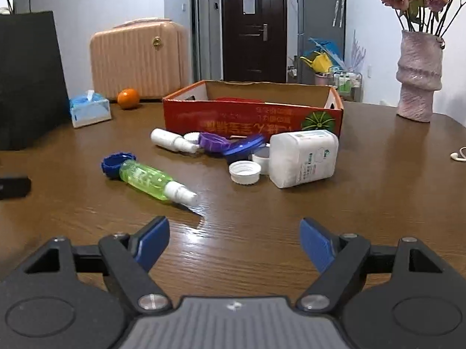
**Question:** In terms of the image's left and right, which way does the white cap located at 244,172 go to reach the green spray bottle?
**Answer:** Left

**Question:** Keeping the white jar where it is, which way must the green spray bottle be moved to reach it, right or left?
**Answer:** Right

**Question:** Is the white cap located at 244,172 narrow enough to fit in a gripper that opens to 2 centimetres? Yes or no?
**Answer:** No

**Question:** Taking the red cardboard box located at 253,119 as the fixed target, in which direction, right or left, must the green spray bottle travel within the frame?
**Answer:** Right

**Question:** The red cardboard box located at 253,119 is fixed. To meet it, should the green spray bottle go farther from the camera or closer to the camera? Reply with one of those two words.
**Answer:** Farther

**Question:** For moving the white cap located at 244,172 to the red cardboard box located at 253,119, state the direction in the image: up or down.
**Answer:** Up

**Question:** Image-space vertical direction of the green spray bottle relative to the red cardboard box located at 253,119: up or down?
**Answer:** Down

